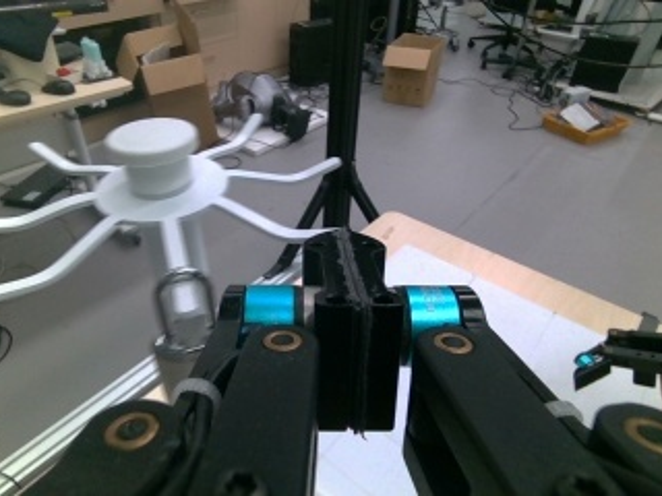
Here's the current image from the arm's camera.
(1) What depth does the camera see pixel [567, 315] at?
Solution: 704 millimeters
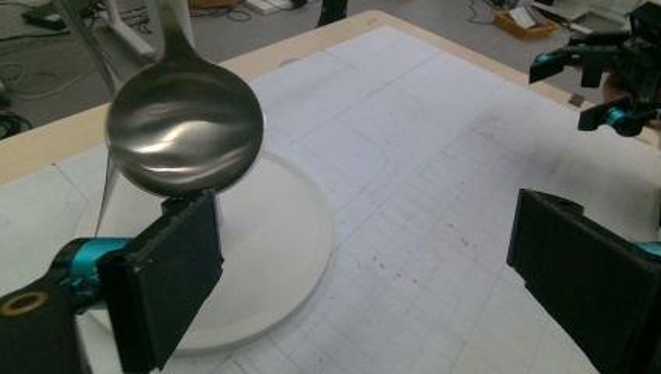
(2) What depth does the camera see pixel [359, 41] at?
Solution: 598 millimeters
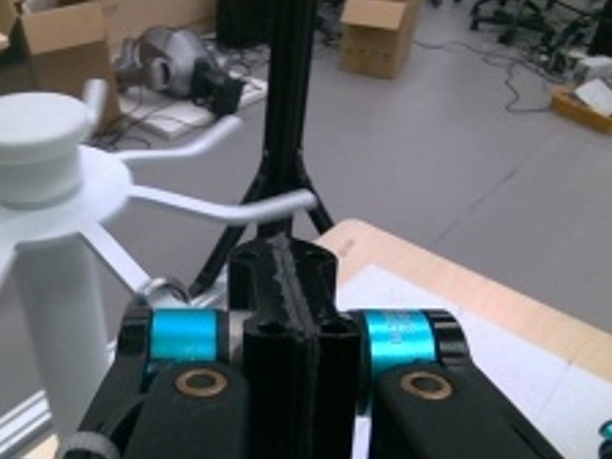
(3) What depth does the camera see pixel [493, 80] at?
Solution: 3245 millimeters
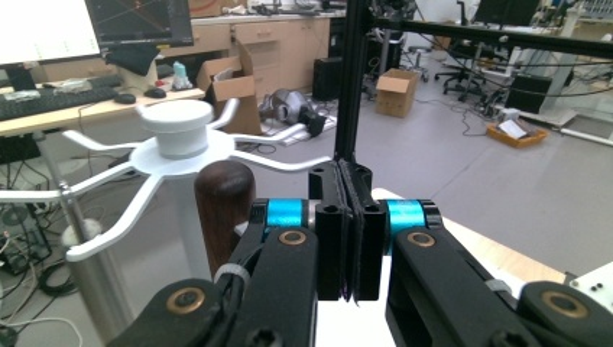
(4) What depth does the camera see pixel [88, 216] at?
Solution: 1674 millimeters
